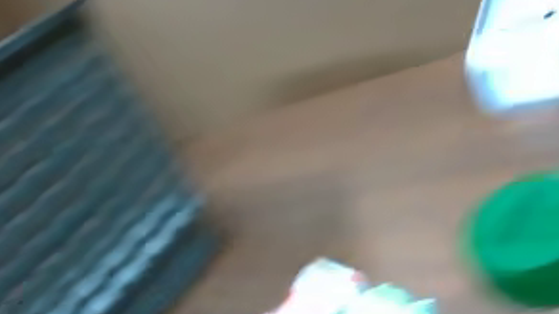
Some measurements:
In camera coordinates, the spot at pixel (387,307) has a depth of 38 centimetres.
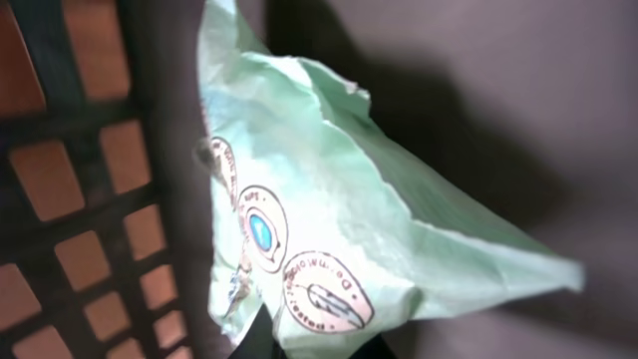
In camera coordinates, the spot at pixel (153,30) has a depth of 11 centimetres.
